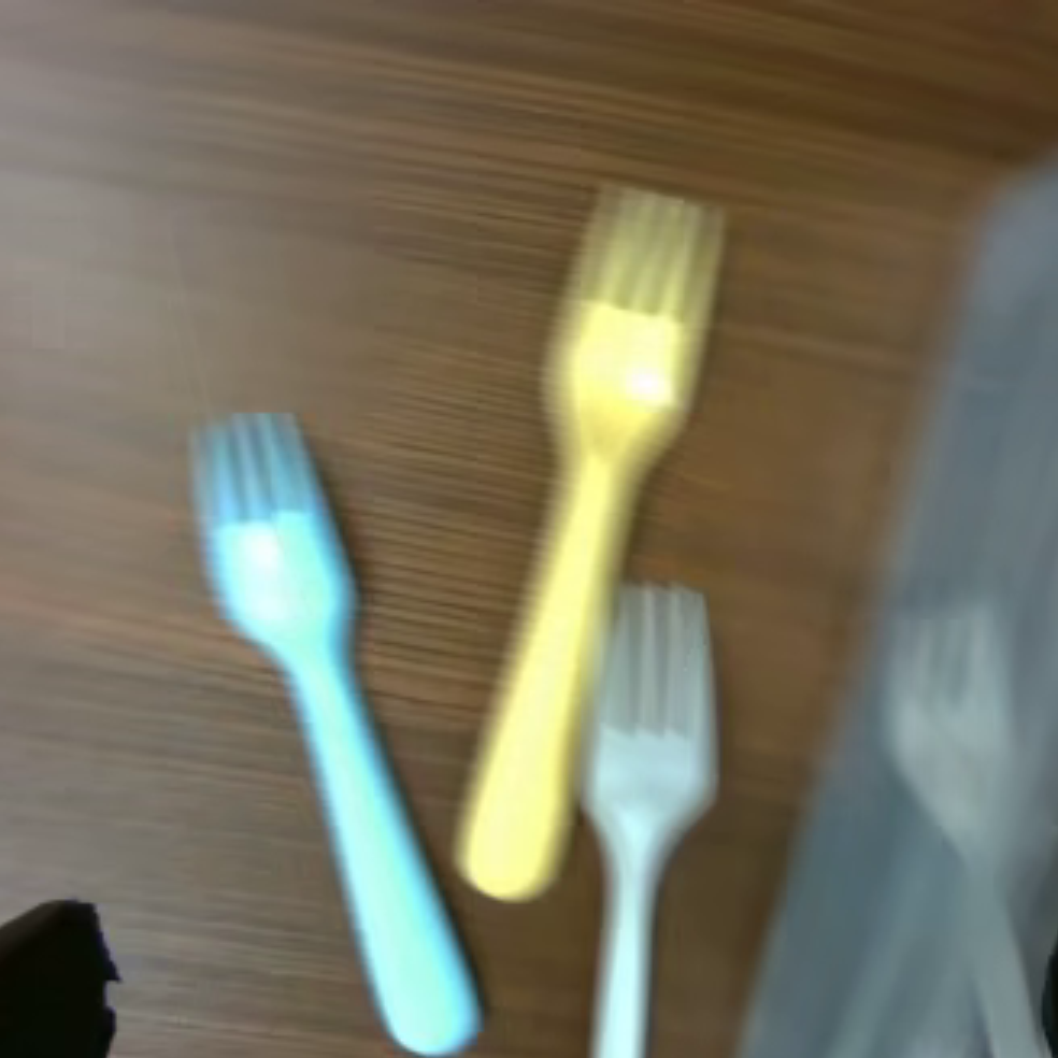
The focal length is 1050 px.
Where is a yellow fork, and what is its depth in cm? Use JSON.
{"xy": [633, 324], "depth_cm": 22.2}
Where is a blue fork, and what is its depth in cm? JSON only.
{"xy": [282, 585], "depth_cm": 22.2}
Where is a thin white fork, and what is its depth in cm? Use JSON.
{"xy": [649, 788], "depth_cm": 23.5}
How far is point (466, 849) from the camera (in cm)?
24.6
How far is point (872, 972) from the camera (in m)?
0.259
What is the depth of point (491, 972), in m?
0.253
